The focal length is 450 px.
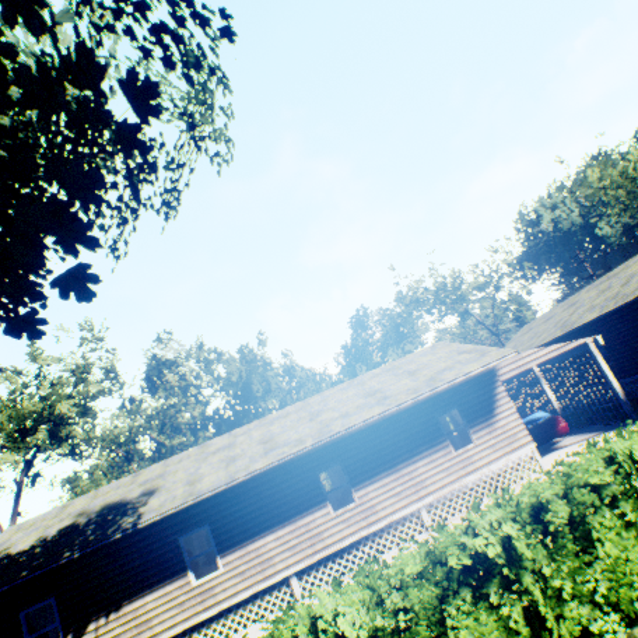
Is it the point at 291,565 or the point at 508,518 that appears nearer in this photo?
the point at 508,518

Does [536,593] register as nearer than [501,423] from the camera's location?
Yes

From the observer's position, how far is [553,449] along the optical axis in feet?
64.1

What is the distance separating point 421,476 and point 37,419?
2605cm

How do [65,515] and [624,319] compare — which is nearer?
[65,515]

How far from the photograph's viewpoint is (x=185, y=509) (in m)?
15.8

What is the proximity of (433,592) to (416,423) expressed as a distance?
36.9 ft

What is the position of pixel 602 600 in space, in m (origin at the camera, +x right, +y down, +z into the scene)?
(3.83, 3.80, 5.85)

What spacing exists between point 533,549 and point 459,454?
10.9 m

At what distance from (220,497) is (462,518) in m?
10.8

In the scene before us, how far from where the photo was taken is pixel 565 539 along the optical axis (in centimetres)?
630

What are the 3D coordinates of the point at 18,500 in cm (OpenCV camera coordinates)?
(-1896, 1155, 2995)

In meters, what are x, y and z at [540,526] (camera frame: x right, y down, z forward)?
(3.21, 2.99, 6.29)

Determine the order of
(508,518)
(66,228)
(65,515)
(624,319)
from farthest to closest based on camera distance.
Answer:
1. (624,319)
2. (65,515)
3. (66,228)
4. (508,518)

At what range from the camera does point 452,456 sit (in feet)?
54.7

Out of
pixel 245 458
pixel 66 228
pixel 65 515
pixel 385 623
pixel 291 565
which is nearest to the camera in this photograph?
pixel 385 623

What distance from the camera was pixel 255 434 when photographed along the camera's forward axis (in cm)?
1942

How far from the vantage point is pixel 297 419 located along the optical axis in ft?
63.1

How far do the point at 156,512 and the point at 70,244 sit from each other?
411 inches

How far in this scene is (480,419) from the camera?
56.3ft

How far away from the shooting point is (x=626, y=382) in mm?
22576

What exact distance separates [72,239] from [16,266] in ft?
20.4

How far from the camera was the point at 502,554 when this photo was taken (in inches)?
241
